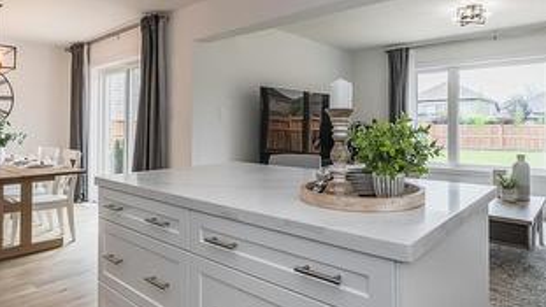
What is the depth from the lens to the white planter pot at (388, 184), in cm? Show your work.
Edges: (372, 185), (405, 185)
Real size across the view ≈ 10.5 cm
Apparent size = 405 − 372 = 33 px
Focal length ≈ 380 px
Depth = focal length × real size ÷ apparent size = 380 × 10.5 ÷ 33 = 120.9 cm
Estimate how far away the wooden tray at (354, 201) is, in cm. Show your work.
Edges: (300, 197), (424, 199)
Real size across the view ≈ 37.8 cm
Apparent size = √((424 − 300)² + (199 − 197)²) = 124 px
Depth = focal length × real size ÷ apparent size = 380 × 37.8 ÷ 124 = 115.8 cm
